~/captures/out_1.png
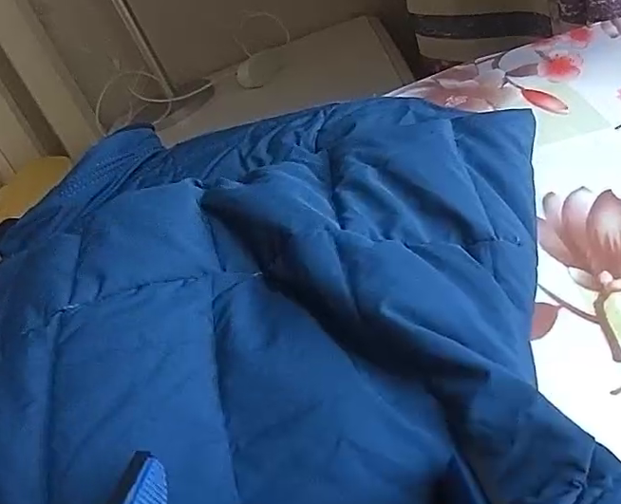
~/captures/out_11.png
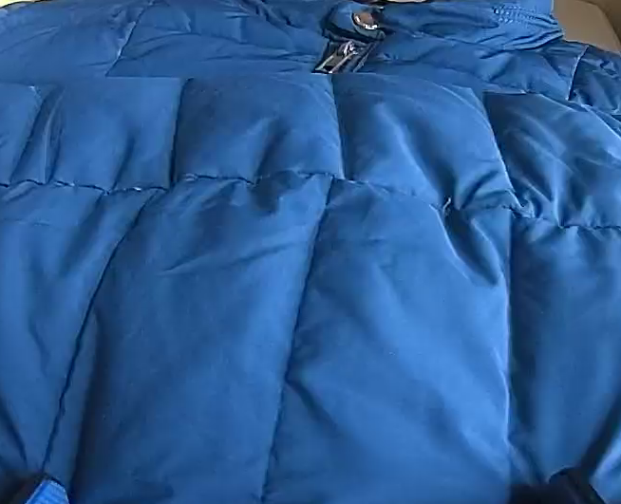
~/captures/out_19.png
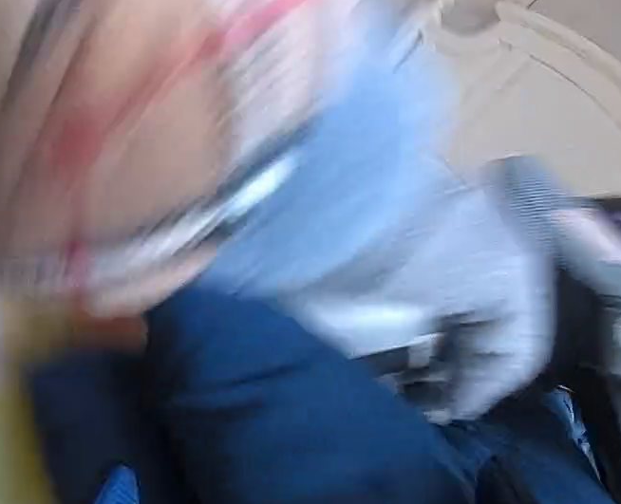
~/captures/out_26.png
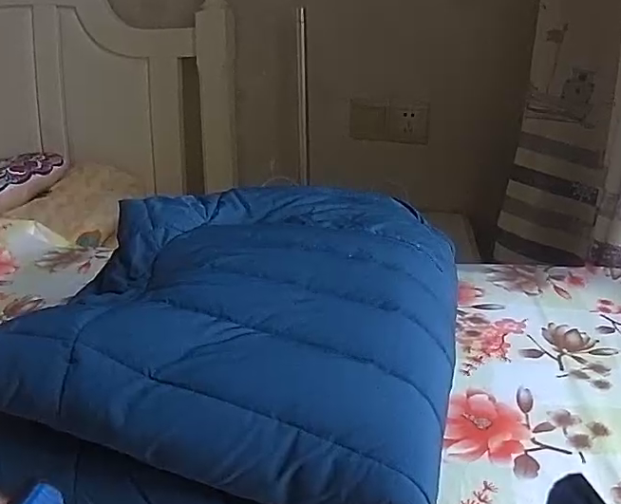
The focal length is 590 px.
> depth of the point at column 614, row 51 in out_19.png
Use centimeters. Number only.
155
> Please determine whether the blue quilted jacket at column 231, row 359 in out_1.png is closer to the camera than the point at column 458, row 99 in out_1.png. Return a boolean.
True
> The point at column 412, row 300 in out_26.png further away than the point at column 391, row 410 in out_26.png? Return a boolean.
True
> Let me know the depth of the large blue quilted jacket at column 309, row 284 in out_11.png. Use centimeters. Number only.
13
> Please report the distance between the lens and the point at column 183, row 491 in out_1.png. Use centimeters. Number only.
14
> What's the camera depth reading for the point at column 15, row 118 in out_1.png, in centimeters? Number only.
105
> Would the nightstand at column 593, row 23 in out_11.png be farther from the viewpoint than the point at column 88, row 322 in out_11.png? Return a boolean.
True
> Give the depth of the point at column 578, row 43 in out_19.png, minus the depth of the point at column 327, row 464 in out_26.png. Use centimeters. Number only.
134
